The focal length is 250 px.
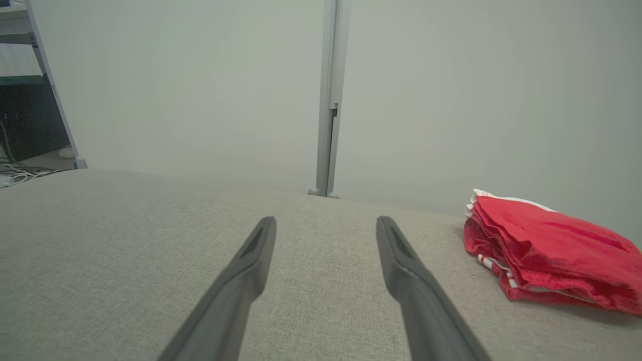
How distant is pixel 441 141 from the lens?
647 millimetres

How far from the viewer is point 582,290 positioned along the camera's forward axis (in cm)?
22.4

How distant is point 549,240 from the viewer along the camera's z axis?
25.2 centimetres

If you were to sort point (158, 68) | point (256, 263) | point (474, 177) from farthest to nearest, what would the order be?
1. point (158, 68)
2. point (474, 177)
3. point (256, 263)

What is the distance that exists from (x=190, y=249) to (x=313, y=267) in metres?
0.143

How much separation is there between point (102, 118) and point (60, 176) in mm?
513

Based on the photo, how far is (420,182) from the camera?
0.707 meters

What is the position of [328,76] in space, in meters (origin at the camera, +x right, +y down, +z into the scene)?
(0.022, -0.331, 0.656)

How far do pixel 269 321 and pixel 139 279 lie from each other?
0.461 feet

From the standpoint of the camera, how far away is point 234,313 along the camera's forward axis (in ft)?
0.215

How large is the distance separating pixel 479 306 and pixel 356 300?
0.122m

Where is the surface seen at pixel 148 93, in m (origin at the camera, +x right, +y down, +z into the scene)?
(-0.553, -0.346, 0.780)

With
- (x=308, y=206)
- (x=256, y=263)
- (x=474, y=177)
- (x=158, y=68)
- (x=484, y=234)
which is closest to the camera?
(x=256, y=263)

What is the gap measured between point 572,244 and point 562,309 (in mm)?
68

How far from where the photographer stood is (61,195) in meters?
0.394

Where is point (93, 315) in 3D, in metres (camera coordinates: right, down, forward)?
(-0.194, 0.098, 0.203)

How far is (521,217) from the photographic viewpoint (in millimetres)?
292

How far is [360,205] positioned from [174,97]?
0.709 metres

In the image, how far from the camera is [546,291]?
0.245m

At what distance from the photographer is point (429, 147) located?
2.170ft

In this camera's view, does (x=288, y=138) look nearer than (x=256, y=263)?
No

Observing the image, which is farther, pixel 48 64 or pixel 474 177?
pixel 48 64

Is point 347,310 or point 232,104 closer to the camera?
point 347,310
